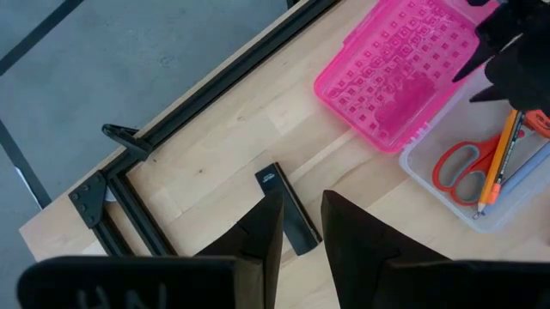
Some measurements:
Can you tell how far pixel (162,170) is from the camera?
40.8 cm
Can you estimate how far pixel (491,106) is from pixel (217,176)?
37.1 cm
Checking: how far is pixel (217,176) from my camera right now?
39.6 cm
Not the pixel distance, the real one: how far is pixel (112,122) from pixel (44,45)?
56.7 cm
